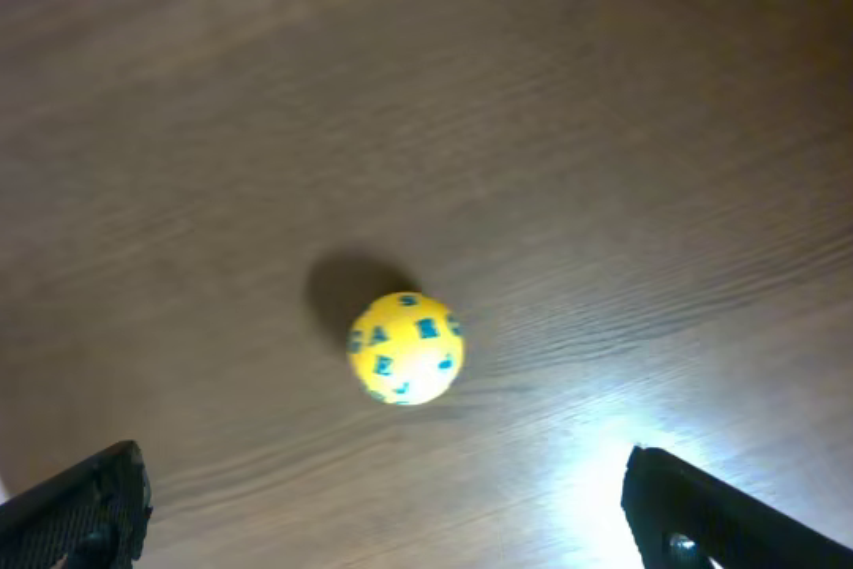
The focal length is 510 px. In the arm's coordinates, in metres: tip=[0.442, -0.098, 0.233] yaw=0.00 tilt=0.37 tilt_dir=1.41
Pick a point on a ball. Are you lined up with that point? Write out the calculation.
Ball: at (405, 340)
Going straight down, the gripper lands at: (372, 323)
Offset right in the picture ≈ 0.017 m
Offset up in the picture ≈ -0.008 m
Picture right, in the arm's axes = (cos(yaw), sin(yaw)) = (cos(0.00), sin(0.00)) = (1.000, 0.000)
Picture up, in the arm's axes = (-sin(yaw), cos(yaw)) = (0.000, 1.000)
Move = offset right * picture right + offset up * picture up = 0.017 * (1.000, 0.000) + (-0.008) * (0.000, 1.000) = (0.017, -0.008) m
Target = tip + move = (0.442, -0.098) + (0.017, -0.008) = (0.459, -0.106) m
Distance to move = sqrt(0.017^2 + (-0.008)^2) = 0.019 m
Lined up (within 0.02 m)? 0.019 < 0.02, so yes
